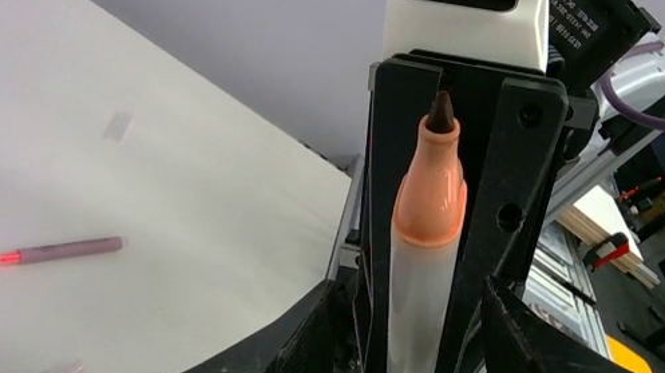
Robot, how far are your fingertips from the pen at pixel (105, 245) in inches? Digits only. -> 15.1
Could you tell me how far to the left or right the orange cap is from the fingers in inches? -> 0.3 to the right
